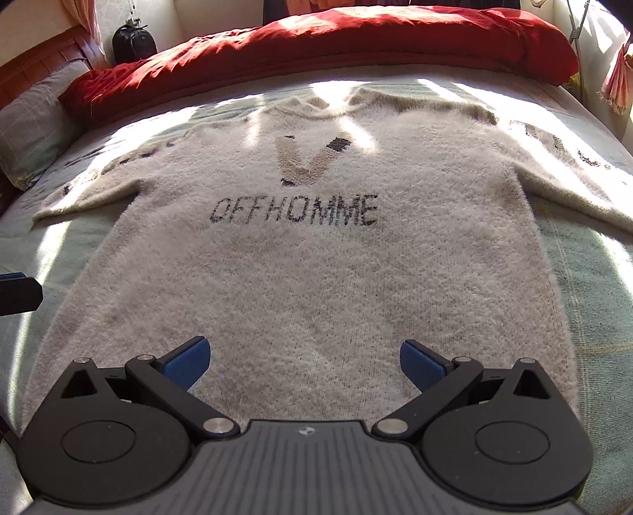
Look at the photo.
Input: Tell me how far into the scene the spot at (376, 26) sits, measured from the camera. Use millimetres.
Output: 505 millimetres
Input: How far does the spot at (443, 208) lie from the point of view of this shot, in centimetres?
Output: 22.2 centimetres
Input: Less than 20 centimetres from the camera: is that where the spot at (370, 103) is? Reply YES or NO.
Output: NO
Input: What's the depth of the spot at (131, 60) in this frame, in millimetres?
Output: 1186 millimetres
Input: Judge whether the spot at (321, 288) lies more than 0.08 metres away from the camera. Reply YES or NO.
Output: YES
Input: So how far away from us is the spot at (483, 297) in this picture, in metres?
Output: 0.171 metres
